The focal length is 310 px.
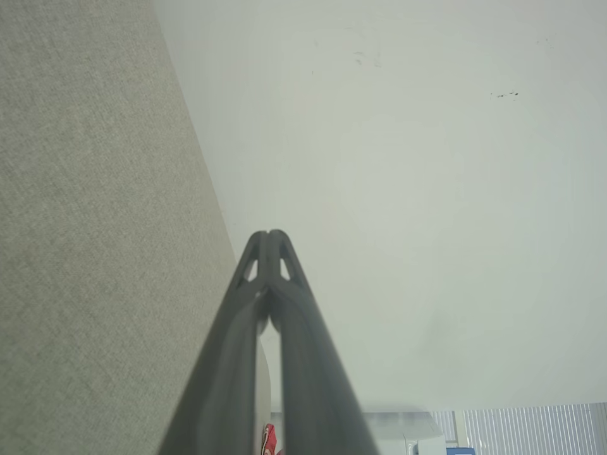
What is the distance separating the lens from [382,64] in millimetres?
516

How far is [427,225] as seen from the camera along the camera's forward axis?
706 mm

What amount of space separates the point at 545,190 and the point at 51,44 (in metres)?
0.810

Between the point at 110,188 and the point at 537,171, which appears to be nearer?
the point at 110,188

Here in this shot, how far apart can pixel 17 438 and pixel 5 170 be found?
0.418 ft

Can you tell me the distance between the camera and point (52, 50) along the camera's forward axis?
160 millimetres

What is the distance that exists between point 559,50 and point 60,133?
69.5 cm

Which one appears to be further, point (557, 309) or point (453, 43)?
point (557, 309)

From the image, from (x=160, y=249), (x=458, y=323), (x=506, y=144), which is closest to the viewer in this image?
(x=160, y=249)

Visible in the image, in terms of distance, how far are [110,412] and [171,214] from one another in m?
0.161

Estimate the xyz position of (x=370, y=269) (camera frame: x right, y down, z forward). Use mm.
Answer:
(167, 103, 783)

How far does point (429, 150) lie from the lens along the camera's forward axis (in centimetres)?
60.6

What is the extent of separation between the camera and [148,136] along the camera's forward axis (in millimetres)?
252

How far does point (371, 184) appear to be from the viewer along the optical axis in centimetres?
64.8

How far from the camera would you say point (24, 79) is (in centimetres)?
14.2

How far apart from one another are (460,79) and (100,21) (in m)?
0.540

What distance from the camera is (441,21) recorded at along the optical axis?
48.2 cm

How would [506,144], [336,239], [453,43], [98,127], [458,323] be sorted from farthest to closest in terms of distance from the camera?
[458,323] → [336,239] → [506,144] → [453,43] → [98,127]

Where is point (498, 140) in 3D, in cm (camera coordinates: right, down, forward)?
(36.8, -16.5, 59.3)

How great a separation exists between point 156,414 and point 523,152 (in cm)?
71.6

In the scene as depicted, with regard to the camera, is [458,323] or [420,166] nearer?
[420,166]

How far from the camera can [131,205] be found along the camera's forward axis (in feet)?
0.725

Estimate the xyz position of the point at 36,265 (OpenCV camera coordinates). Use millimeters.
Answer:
(-136, 19, 145)
